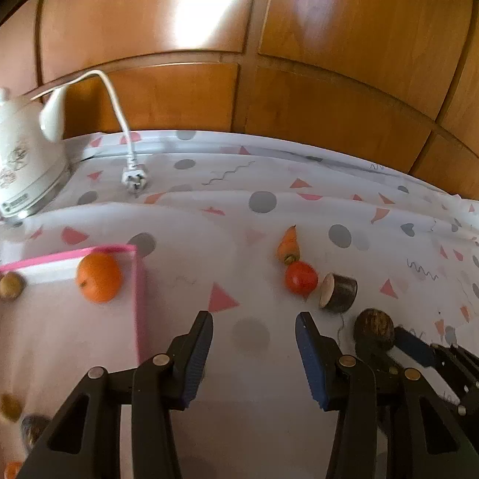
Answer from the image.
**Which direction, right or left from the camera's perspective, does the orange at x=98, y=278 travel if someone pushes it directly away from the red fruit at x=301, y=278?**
left

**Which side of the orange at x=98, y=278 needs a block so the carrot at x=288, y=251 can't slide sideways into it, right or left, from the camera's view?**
right

